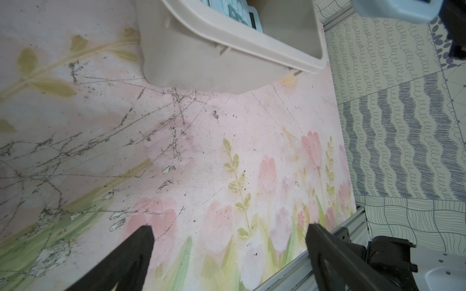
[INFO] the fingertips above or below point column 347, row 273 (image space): Above.
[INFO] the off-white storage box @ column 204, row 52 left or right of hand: Left.
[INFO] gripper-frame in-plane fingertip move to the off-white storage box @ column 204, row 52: 0.022 m left; 0.088 m up.
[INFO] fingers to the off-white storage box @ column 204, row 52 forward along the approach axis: 0.098 m.
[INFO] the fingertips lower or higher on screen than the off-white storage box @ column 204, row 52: Lower.
